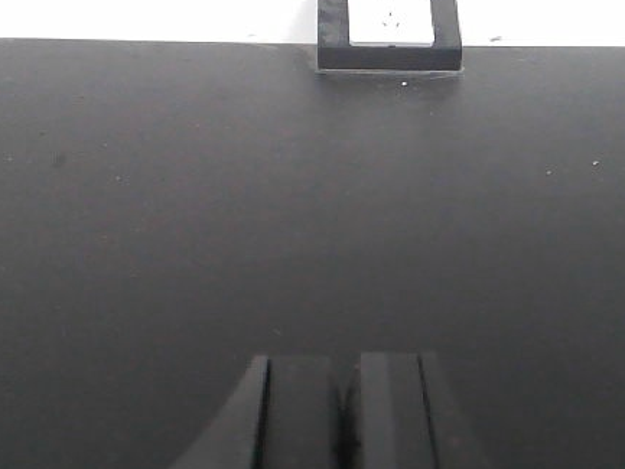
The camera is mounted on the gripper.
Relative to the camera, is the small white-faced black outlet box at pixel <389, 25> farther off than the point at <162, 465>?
yes

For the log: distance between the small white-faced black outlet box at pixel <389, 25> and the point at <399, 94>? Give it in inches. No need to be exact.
4 in

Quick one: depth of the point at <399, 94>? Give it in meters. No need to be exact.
0.66 m

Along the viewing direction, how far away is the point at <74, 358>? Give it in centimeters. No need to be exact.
35 cm

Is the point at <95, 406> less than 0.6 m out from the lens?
yes

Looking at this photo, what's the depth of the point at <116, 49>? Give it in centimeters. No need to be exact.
75 cm

